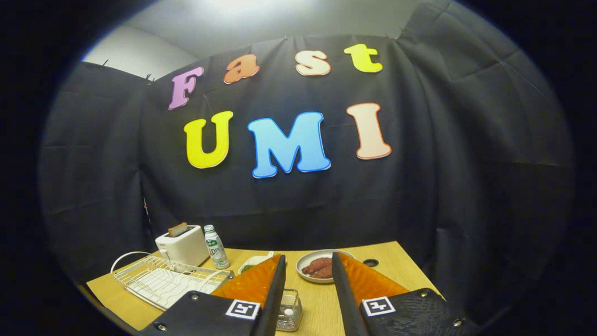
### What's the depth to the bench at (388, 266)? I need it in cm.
46.1 centimeters

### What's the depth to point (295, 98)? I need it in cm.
81.8 centimeters

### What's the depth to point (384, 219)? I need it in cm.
73.6 centimeters

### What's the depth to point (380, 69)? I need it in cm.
78.1 centimeters

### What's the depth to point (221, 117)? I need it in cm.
85.1 centimeters

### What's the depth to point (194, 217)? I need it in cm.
83.2 centimeters

